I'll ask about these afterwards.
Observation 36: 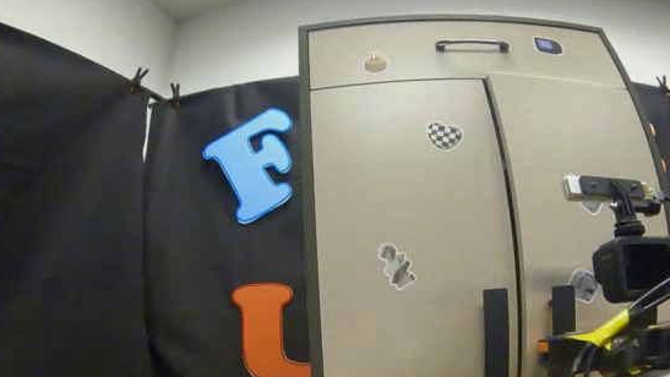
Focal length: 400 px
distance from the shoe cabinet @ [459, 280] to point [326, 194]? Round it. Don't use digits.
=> Twenty-two centimetres
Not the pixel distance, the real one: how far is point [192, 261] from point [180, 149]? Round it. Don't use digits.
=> Forty centimetres
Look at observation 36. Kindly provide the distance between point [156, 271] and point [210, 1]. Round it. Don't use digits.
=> One hundred sixty-seven centimetres
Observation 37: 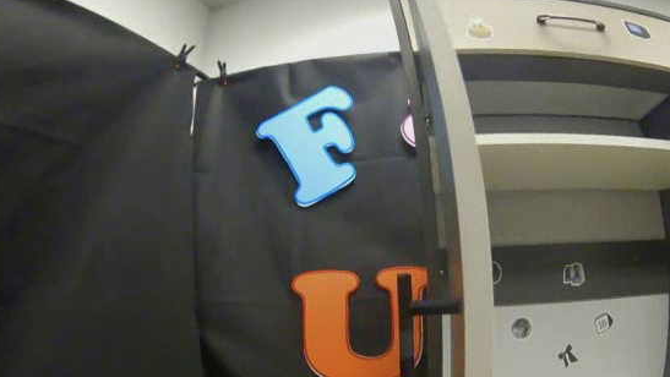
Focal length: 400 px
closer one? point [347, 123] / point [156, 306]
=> Point [156, 306]
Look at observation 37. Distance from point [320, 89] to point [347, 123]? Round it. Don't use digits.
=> Fourteen centimetres
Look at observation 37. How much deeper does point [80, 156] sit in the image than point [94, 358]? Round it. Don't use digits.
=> Twelve centimetres
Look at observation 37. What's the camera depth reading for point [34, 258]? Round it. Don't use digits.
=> Fifty-four centimetres
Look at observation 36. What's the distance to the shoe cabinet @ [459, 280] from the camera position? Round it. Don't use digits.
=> Forty-eight centimetres
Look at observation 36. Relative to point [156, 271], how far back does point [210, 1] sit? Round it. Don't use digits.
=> Eighty-three centimetres
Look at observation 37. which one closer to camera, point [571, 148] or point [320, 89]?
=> Point [571, 148]
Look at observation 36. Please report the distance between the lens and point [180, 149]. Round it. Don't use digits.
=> One hundred fifteen centimetres
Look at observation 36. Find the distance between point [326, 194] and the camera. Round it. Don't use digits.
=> Fifty-four centimetres
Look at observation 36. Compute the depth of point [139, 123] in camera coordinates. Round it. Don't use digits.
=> One hundred fourteen centimetres
